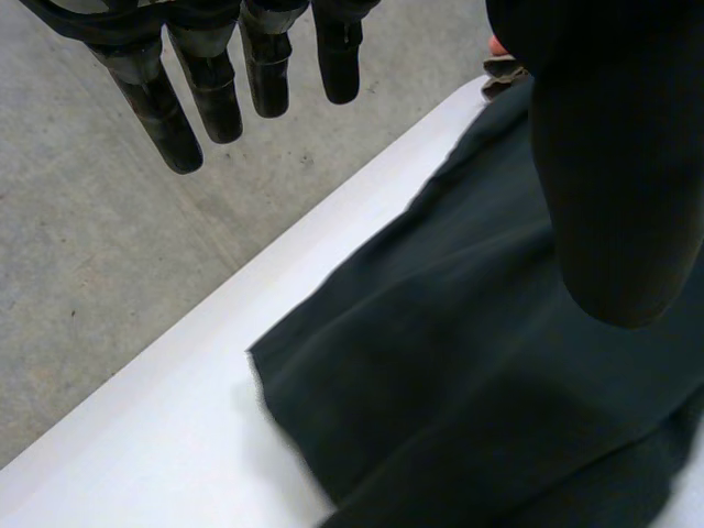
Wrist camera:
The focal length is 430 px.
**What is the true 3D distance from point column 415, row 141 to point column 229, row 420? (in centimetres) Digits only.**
57.1

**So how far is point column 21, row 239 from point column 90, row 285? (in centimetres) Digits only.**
9.6

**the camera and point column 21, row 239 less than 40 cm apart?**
No

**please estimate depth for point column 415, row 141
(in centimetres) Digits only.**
74.1

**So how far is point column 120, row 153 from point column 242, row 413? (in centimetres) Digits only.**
44.7

